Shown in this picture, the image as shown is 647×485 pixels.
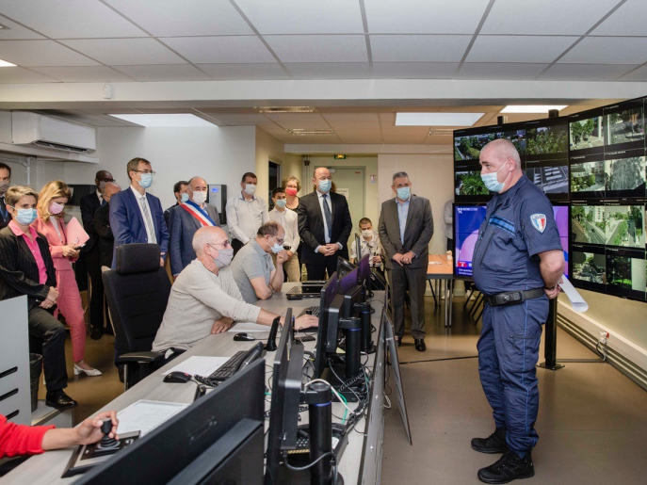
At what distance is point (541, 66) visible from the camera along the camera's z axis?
4016 millimetres

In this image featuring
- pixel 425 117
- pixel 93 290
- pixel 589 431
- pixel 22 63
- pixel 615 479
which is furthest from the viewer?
pixel 425 117

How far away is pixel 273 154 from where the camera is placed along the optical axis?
28.4 feet

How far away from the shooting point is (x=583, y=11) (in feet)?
9.44

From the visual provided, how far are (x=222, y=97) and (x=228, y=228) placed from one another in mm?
2016

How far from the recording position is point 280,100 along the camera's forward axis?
480 cm

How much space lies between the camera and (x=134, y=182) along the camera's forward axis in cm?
411

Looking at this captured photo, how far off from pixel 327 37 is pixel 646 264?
9.43 ft

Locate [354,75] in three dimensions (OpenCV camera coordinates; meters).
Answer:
(0.29, -1.56, 4.49)

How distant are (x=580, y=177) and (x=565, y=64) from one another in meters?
0.95

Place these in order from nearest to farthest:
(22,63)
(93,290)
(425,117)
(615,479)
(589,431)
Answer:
(615,479)
(589,431)
(22,63)
(93,290)
(425,117)

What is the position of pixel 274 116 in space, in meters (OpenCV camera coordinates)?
(-0.68, -1.77, 6.72)

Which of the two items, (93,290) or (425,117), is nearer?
(93,290)

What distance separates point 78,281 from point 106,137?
290 centimetres

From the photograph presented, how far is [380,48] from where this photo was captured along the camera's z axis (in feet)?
12.0

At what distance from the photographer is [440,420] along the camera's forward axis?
3288mm

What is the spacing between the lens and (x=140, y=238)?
13.4ft

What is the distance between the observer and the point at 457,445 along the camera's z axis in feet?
9.66

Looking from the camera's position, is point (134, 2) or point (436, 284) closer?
point (134, 2)

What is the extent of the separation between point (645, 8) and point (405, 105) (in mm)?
2333

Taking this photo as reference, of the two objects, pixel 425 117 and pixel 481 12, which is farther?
pixel 425 117

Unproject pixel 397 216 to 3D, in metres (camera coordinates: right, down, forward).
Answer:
(0.77, -0.27, 4.93)

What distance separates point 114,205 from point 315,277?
2186mm
